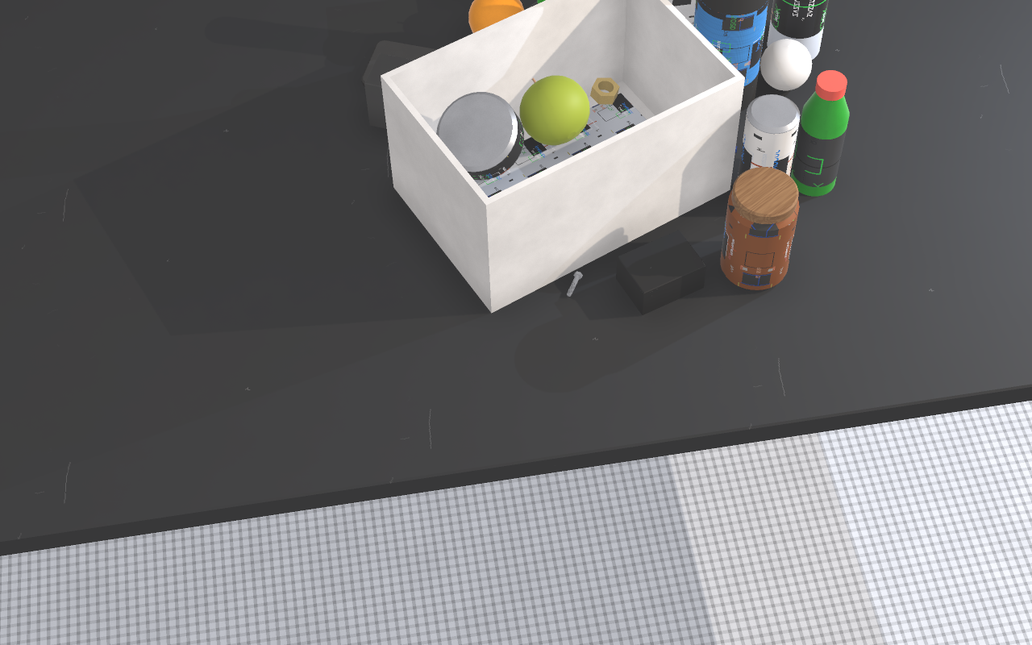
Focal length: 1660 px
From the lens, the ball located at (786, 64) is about 1.81 m away.
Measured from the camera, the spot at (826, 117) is 1.67 m away.
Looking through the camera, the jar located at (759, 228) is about 1.61 m away.
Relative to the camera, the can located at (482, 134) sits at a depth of 1.66 m.
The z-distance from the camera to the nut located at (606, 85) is 1.75 m.
